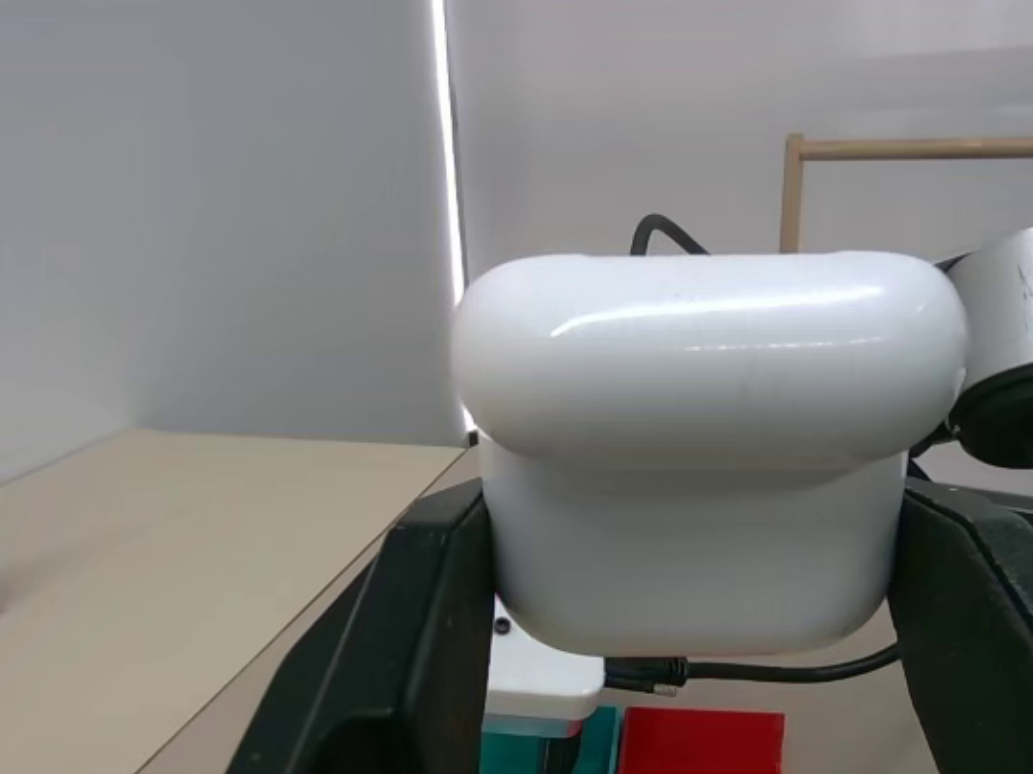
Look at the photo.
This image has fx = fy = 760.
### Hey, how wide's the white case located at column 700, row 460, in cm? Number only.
4.6

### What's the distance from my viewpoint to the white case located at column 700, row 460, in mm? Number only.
78

